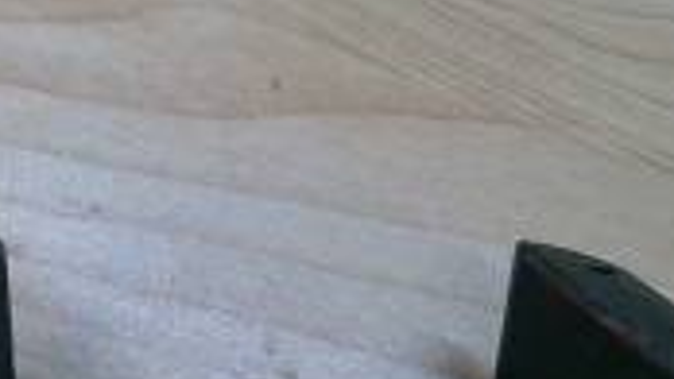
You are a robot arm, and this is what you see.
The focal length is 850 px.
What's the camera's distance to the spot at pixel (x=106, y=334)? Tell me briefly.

Looks like 4.3 inches.

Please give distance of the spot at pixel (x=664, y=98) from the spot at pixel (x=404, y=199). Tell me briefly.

They're about 1.9 inches apart.

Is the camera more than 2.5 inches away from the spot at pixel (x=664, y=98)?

Yes.

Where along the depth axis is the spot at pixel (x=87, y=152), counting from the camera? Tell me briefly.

That's 4.9 inches.

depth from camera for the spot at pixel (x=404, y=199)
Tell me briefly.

Maybe 5.1 inches.

